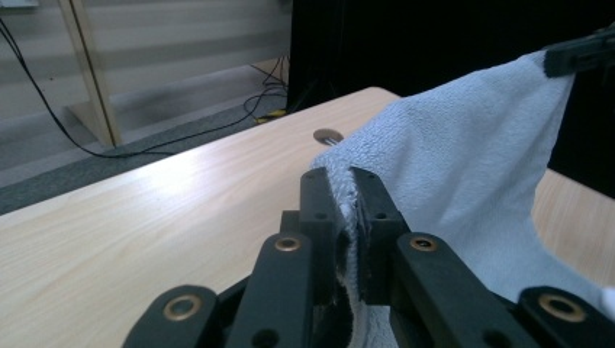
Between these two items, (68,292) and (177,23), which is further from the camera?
(177,23)

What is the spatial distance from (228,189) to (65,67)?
3.704 feet

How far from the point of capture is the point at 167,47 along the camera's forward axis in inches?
54.40

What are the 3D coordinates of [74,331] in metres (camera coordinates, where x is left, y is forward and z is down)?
(0.176, 0.236, 0.120)

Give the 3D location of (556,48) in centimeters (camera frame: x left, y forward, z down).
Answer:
(-20.9, 26.0, -10.4)

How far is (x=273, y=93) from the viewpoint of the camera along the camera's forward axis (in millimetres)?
2049

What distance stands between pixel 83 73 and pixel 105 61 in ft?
0.308

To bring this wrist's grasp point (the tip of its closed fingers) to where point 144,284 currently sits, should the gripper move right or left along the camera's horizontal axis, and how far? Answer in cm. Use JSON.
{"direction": "left", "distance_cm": 15.1}

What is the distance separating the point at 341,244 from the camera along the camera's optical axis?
0.092 meters

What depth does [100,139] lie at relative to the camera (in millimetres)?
1366

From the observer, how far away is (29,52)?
1011mm

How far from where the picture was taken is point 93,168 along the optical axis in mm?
1253

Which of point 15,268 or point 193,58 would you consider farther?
point 193,58

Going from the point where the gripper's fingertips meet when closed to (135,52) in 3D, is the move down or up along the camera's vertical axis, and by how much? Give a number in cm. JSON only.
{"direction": "up", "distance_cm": 50.5}

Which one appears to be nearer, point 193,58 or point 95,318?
point 95,318

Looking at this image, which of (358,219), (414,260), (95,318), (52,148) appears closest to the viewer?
(414,260)

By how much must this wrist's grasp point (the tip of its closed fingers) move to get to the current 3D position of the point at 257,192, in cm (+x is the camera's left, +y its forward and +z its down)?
(7.0, 26.9, 1.6)

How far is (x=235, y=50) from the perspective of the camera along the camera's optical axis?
1.679 meters

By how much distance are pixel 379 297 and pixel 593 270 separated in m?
0.417

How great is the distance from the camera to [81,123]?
1.438m

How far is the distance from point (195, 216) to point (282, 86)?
1923 millimetres

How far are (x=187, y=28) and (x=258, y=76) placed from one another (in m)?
0.809

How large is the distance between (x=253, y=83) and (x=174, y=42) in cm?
74.0

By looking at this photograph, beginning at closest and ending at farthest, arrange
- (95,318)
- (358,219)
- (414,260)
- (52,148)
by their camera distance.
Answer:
(414,260) < (358,219) < (95,318) < (52,148)

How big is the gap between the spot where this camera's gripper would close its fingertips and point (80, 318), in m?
0.252

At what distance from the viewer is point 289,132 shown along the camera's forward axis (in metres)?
0.493

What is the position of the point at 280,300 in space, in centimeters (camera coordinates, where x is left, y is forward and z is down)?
(0.4, 5.5, 2.2)
